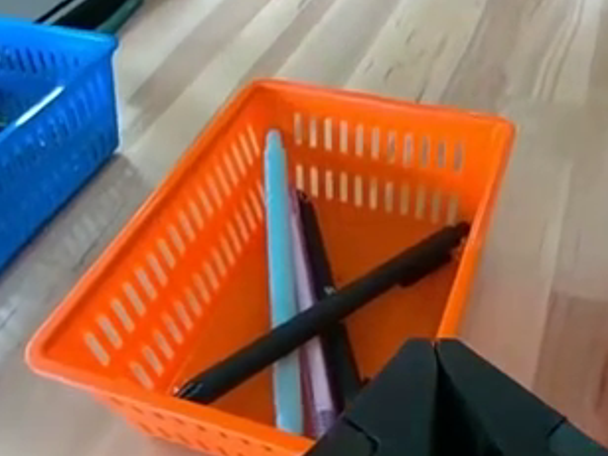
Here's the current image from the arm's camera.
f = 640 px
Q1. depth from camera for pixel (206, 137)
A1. about 252 millimetres

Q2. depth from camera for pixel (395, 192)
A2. about 276 millimetres

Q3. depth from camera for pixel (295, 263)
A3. about 253 millimetres

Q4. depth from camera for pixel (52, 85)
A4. about 346 millimetres

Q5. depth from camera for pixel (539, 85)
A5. about 357 millimetres

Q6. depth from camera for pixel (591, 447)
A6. about 63 millimetres

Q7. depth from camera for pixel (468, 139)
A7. about 246 millimetres

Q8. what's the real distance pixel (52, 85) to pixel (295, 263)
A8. about 177 millimetres

